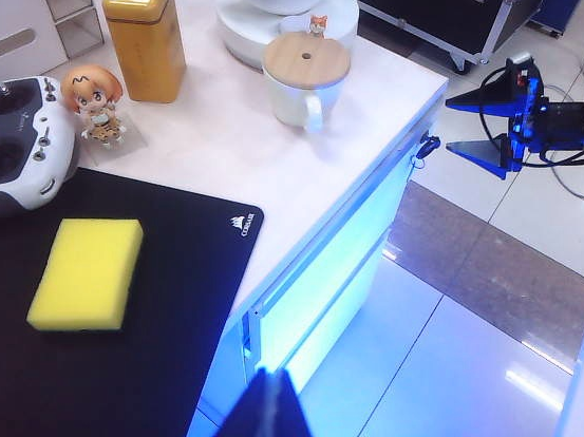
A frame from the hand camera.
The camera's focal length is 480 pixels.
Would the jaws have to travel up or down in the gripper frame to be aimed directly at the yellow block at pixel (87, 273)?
down
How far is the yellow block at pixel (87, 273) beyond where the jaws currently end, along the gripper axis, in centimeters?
around 26.0 centimeters
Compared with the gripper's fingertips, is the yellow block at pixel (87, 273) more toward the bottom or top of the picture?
top
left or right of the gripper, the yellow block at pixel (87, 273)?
left
